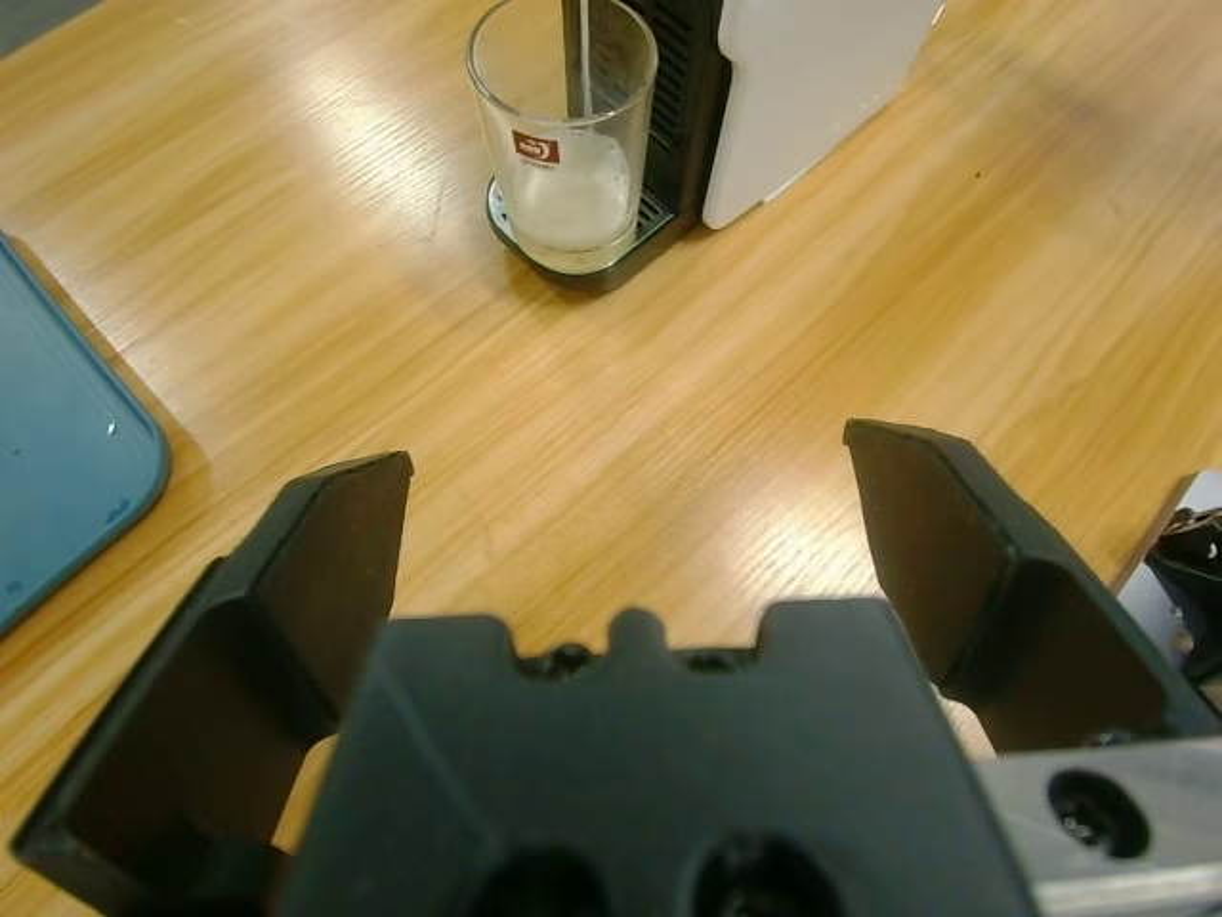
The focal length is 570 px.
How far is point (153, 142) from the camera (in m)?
0.322
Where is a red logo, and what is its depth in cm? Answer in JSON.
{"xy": [545, 151], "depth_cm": 21.9}
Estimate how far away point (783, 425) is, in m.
0.291
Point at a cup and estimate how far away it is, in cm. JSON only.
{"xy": [562, 71], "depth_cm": 26.2}
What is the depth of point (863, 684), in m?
0.050
